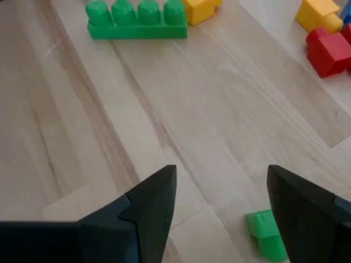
Along the gripper's forward direction, how far do the fingertips have left to the small green block @ (x=265, y=234)? Answer: 5.2 centimetres
Is the small green block @ (x=265, y=234) to the gripper's left or to its right? Answer: Right
up or down, end-effector frame, gripper line to the small green block @ (x=265, y=234), how far Answer: Down 8.6 centimetres
